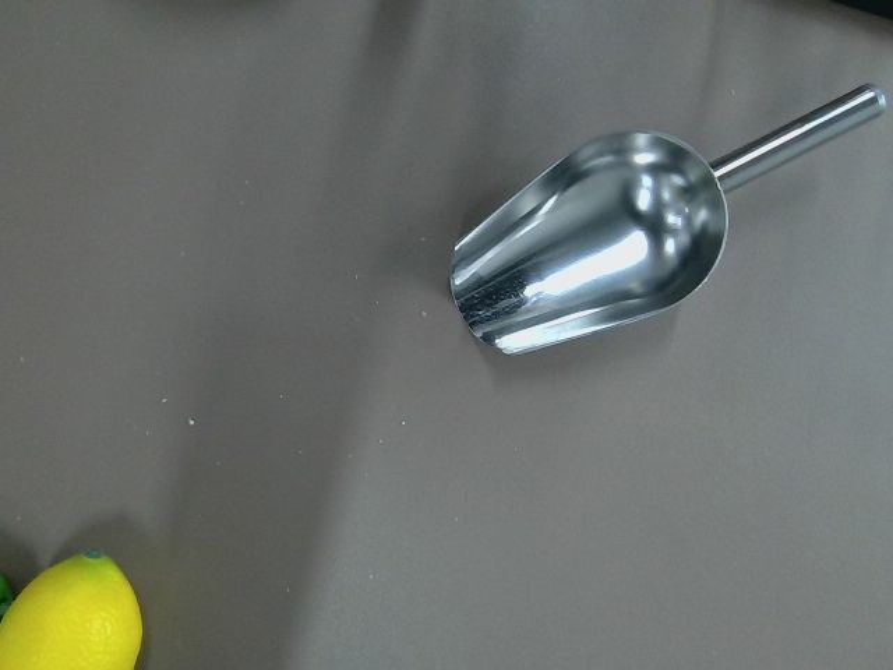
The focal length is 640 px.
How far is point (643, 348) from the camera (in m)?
0.372
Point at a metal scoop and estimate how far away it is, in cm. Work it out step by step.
Position in the image: (616, 233)
Opposite edges: (627, 133), (712, 267)
Size in pixels = √((712 - 627)² + (267 - 133)²) = 159 px
True size ≈ 8.5 cm
Depth = focal length × true size / size in pixels = 640 × 8.5 / 159 = 34.2 cm
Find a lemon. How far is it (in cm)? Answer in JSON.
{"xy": [76, 620], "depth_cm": 31.0}
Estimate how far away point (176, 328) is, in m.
0.364
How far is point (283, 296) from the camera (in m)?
0.367
